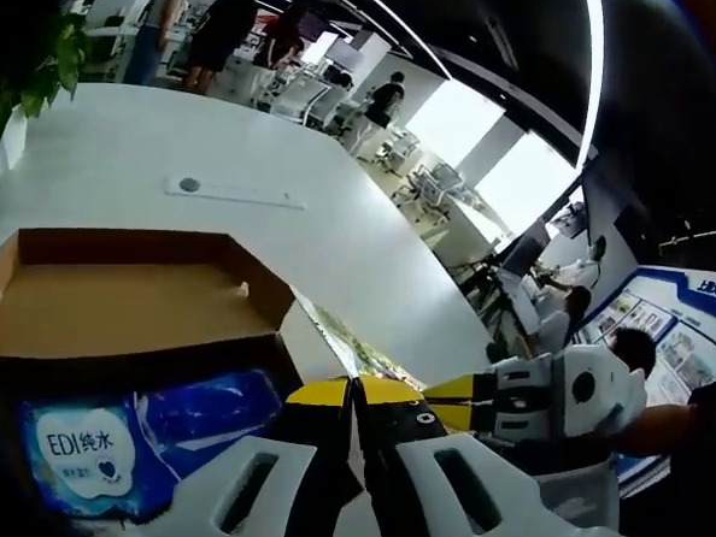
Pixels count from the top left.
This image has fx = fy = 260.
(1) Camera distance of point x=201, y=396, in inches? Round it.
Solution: 6 inches from the camera.
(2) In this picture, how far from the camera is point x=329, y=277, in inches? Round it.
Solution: 17 inches from the camera.
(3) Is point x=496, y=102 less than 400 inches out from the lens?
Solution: Yes
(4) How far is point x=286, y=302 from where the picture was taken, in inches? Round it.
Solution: Point x=286, y=302 sits about 8 inches away.
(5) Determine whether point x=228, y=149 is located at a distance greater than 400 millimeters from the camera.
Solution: Yes
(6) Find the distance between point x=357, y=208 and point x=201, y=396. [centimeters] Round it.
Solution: My estimate is 60 centimeters.
